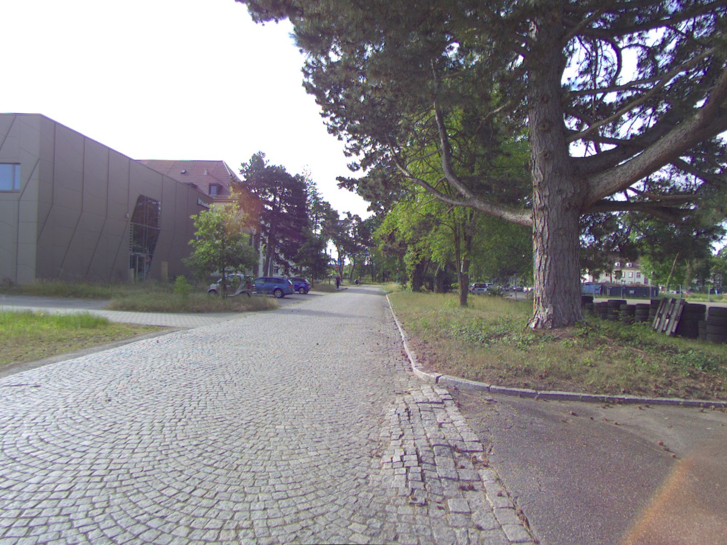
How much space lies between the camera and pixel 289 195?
60.9 metres

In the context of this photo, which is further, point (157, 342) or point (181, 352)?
point (157, 342)

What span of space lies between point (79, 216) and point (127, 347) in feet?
86.3

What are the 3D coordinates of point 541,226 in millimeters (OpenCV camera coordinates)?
(3758, -935, 9641)

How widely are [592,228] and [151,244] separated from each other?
1414 inches

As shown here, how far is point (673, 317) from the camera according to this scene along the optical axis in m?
14.3

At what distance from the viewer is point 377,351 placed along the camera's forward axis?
30.6 feet

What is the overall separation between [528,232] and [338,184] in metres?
29.8

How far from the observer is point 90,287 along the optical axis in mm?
21290

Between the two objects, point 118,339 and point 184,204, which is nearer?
point 118,339

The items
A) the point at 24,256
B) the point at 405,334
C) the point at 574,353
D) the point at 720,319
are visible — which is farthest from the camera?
the point at 24,256

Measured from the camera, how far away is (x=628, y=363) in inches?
276

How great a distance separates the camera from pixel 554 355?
7.34m

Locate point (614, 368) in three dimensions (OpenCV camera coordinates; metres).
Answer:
(3.68, 1.36, 6.72)

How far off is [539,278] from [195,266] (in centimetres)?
1726

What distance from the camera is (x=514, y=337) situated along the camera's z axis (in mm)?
8538

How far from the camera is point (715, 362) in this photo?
7.51 m

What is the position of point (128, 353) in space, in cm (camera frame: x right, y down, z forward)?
(-415, 137, 773)

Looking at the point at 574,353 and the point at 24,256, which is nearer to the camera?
the point at 574,353

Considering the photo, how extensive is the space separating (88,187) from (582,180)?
105 feet

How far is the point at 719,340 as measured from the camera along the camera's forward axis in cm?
1072

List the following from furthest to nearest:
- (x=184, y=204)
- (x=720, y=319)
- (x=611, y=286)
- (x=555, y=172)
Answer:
(x=611, y=286) → (x=184, y=204) → (x=720, y=319) → (x=555, y=172)

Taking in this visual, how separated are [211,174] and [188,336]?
6485 cm
